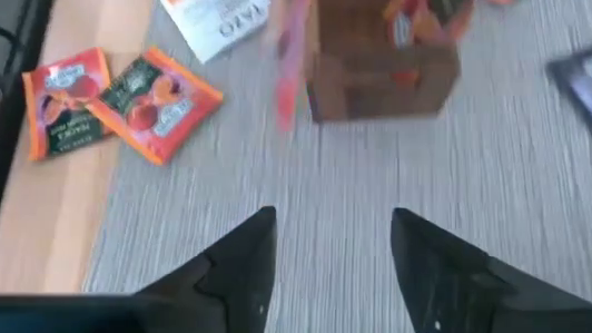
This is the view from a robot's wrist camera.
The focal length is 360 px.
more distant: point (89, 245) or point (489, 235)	point (89, 245)
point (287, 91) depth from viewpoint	23.8 cm
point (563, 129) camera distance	21.0 cm
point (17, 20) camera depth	29.8 cm
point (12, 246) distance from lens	23.6 cm
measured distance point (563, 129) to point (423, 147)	8.3 cm
